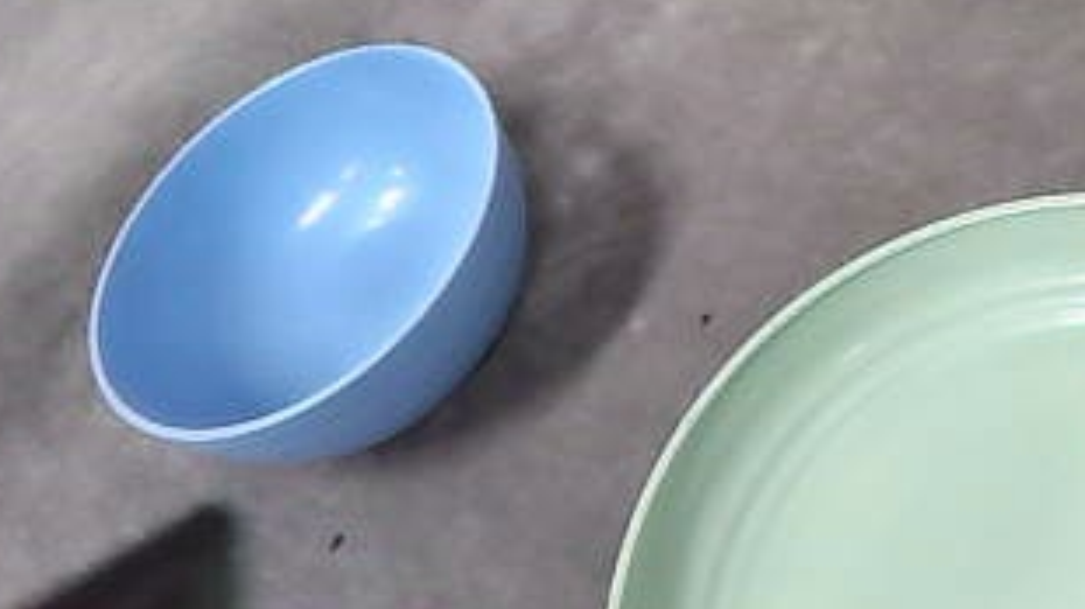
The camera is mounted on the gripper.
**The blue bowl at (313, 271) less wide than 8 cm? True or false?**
False

